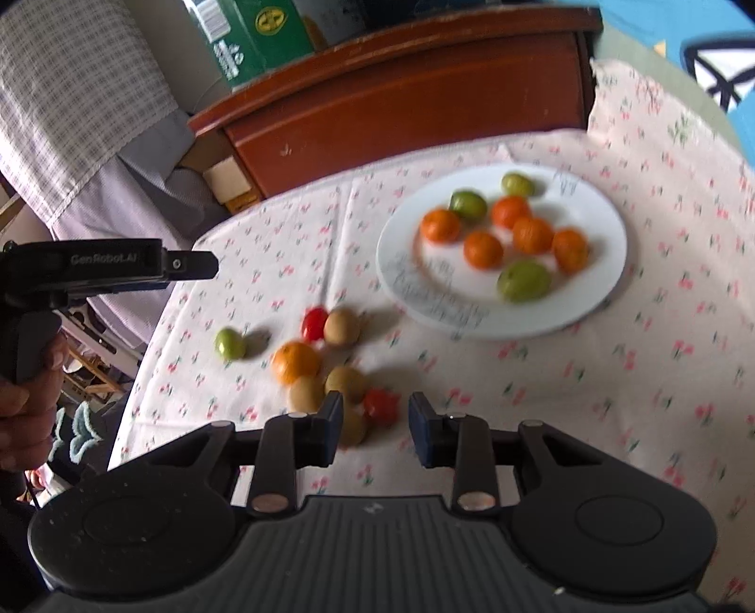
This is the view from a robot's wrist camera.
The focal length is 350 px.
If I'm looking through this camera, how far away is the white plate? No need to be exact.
23 cm
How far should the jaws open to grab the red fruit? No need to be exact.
2 cm
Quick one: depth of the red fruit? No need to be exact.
20 cm
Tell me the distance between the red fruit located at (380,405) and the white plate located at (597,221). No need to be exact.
22 cm
